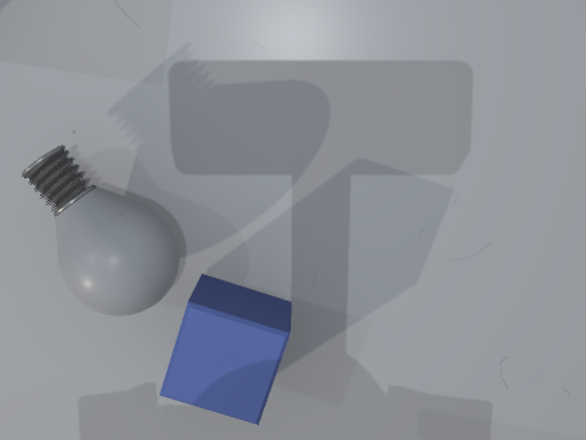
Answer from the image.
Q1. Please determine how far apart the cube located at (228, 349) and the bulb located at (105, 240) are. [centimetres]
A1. 5cm.

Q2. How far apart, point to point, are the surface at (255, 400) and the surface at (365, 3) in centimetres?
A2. 13cm.

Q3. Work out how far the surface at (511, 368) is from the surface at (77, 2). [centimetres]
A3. 20cm.

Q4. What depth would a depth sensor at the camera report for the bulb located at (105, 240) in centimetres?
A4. 21cm.

